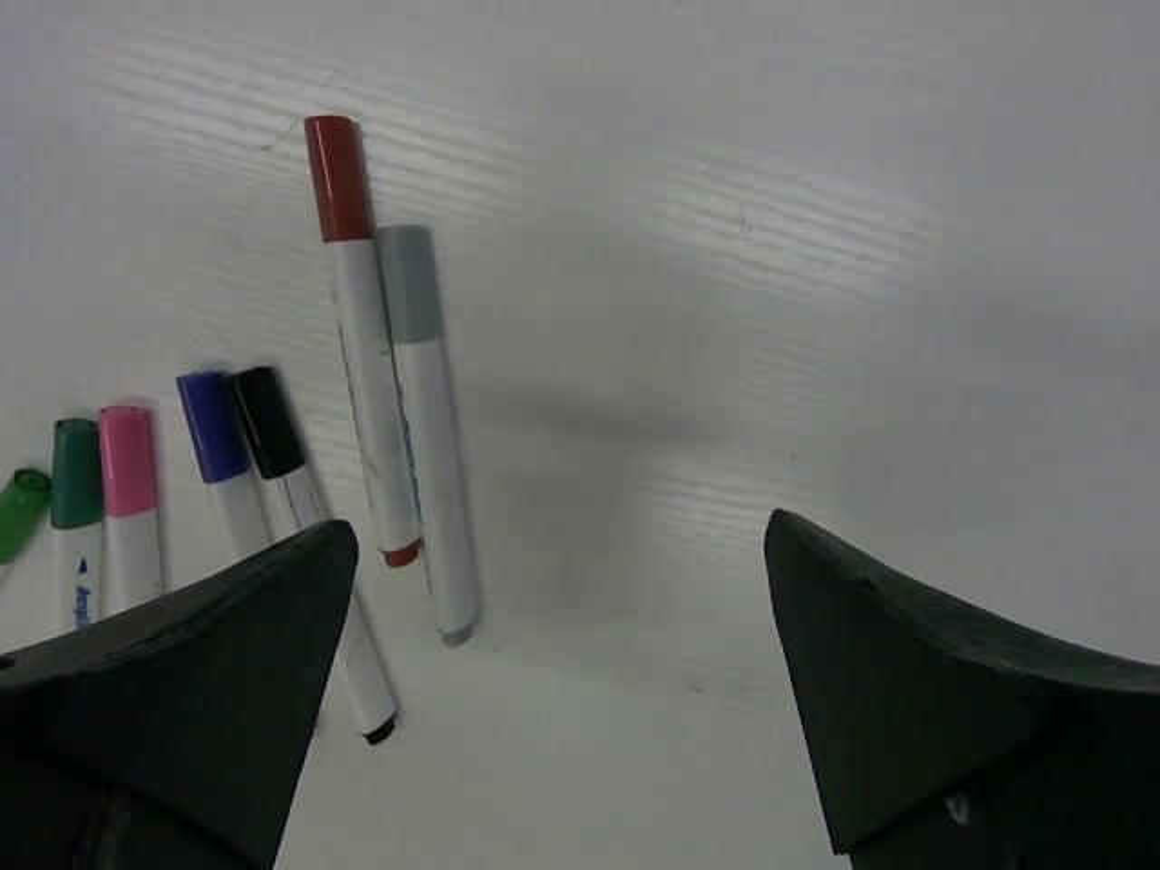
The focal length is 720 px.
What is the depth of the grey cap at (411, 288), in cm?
18.9
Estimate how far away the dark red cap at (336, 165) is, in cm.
17.4
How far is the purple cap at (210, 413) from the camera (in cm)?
19.8
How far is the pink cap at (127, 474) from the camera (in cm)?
20.9
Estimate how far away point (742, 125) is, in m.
0.187
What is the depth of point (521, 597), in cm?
22.3
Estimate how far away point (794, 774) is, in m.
0.244
